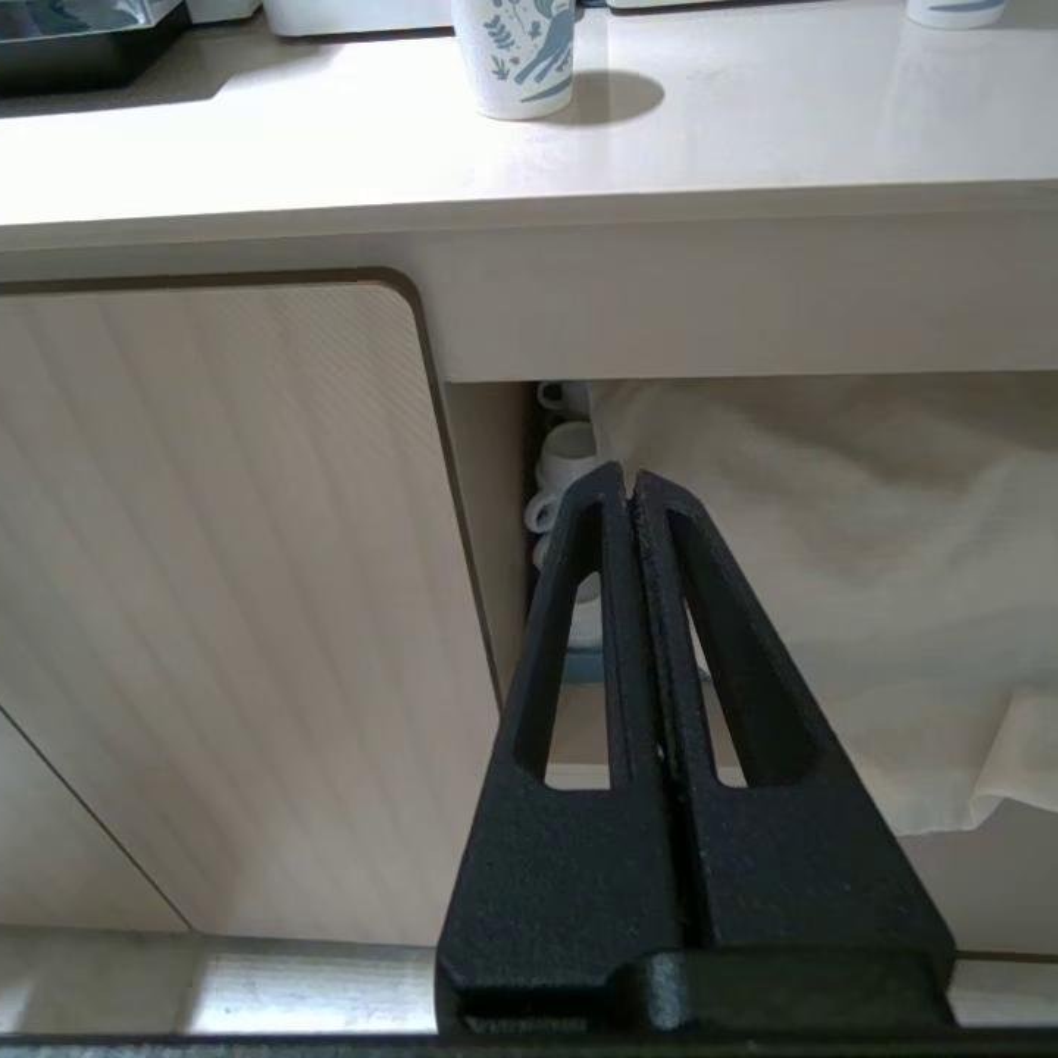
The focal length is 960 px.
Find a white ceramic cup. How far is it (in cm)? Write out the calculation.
Pixel: (522, 93)
Edge pixels: (463, 60), (572, 60)
Apparent size = 572 - 463 = 109 px
Real size: about 5.4 cm
Depth = focal length * real size / apparent size = 960 * 5.4 / 109 = 47.6 cm
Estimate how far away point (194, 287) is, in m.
0.474
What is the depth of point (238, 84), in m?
0.570
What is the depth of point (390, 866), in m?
0.916
